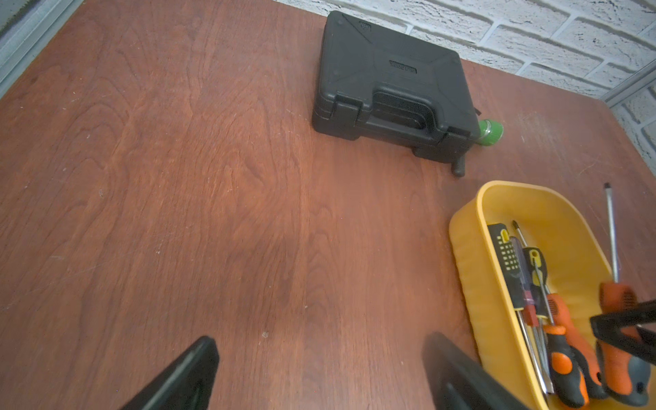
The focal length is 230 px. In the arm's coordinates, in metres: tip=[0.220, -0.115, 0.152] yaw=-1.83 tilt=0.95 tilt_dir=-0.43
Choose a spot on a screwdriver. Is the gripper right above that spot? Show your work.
Screwdriver: pixel (568, 380)
Spot straight below the gripper: (287, 335)
Gap right in the image ≈ 0.295 m
Gap up in the image ≈ -0.041 m
Image right, in the arm's axes = (cos(yaw), sin(yaw)) = (cos(-1.83), sin(-1.83)) = (-0.256, -0.967)
Image up, in the arm's axes = (-sin(yaw), cos(yaw)) = (0.967, -0.256)
Move = gap right * image right + gap up * image up = 0.295 * (-0.256, -0.967) + (-0.041) * (0.967, -0.256) = (-0.115, -0.275) m
Target = tip + move = (0.220, -0.115) + (-0.115, -0.275) = (0.105, -0.390) m
Length of the move = sqrt((-0.115)^2 + (-0.275)^2) = 0.298 m
Lined up (within 0.02 m)? 0.298 >= 0.02, so no
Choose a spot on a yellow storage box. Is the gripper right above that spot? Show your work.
Yellow storage box: pixel (554, 227)
Spot straight below the gripper: (287, 335)
Gap right in the image ≈ 0.345 m
Gap up in the image ≈ 0.120 m
Image right, in the arm's axes = (cos(yaw), sin(yaw)) = (cos(-1.83), sin(-1.83)) = (-0.256, -0.967)
Image up, in the arm's axes = (-sin(yaw), cos(yaw)) = (0.967, -0.256)
Move = gap right * image right + gap up * image up = 0.345 * (-0.256, -0.967) + 0.120 * (0.967, -0.256) = (0.028, -0.364) m
Target = tip + move = (0.220, -0.115) + (0.028, -0.364) = (0.248, -0.479) m
Length of the move = sqrt(0.028^2 + (-0.364)^2) = 0.365 m
Lined up (within 0.02 m)? 0.365 >= 0.02, so no
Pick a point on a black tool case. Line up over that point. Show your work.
Black tool case: pixel (393, 91)
Spot straight below the gripper: (287, 335)
Gap right in the image ≈ 0.116 m
Gap up in the image ≈ 0.274 m
Image right, in the arm's axes = (cos(yaw), sin(yaw)) = (cos(-1.83), sin(-1.83)) = (-0.256, -0.967)
Image up, in the arm's axes = (-sin(yaw), cos(yaw)) = (0.967, -0.256)
Move = gap right * image right + gap up * image up = 0.116 * (-0.256, -0.967) + 0.274 * (0.967, -0.256) = (0.235, -0.182) m
Target = tip + move = (0.220, -0.115) + (0.235, -0.182) = (0.455, -0.297) m
Length of the move = sqrt(0.235^2 + (-0.182)^2) = 0.297 m
Lined up to begin with (within 0.02 m)? 0.297 >= 0.02, so no
